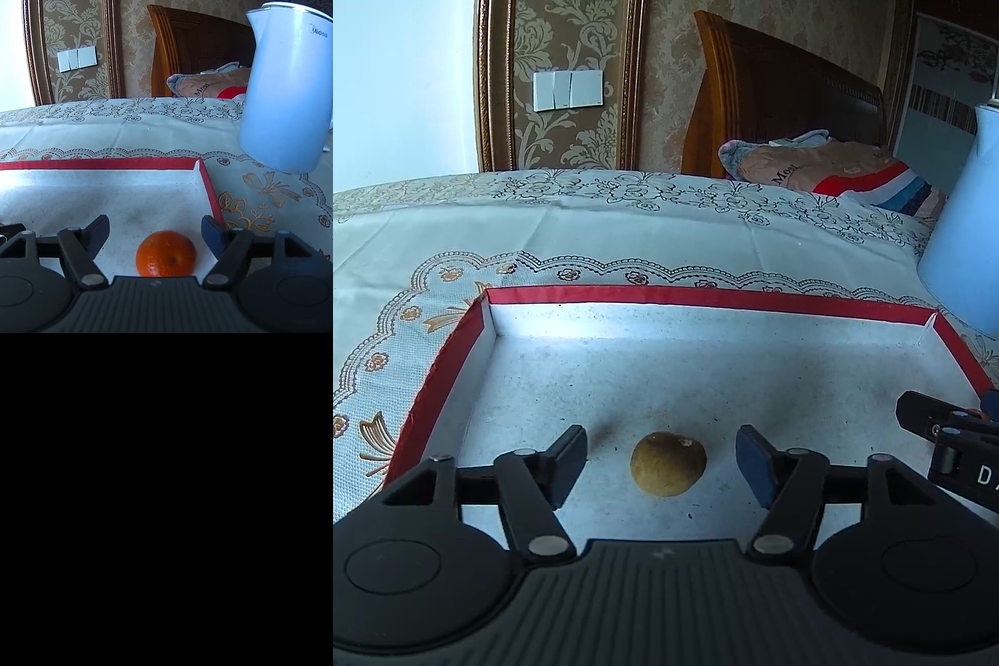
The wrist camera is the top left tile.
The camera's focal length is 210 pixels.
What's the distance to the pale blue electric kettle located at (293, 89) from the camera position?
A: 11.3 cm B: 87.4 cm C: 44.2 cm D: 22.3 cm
D: 22.3 cm
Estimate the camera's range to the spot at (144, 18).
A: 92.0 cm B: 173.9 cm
A: 92.0 cm
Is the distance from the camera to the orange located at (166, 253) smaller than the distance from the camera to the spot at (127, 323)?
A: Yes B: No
B: No
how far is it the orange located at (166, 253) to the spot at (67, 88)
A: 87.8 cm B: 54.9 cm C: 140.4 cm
A: 87.8 cm
